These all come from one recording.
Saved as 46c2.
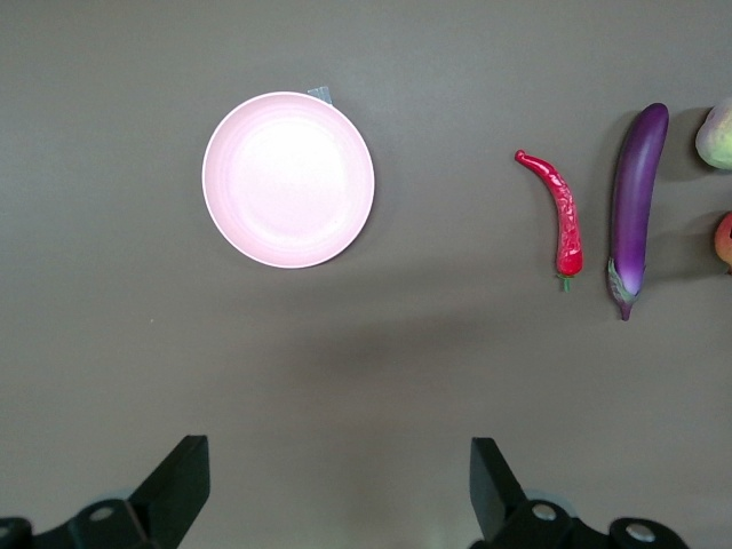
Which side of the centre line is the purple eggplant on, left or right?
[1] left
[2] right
[2] right

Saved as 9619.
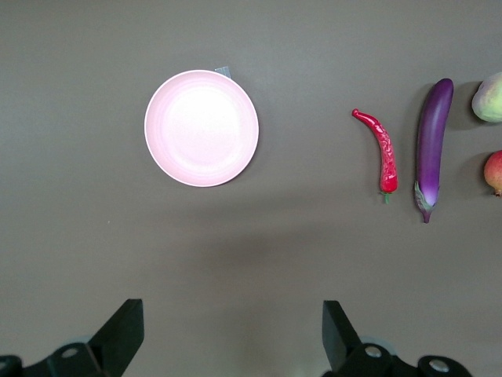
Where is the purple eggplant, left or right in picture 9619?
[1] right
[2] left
[1] right

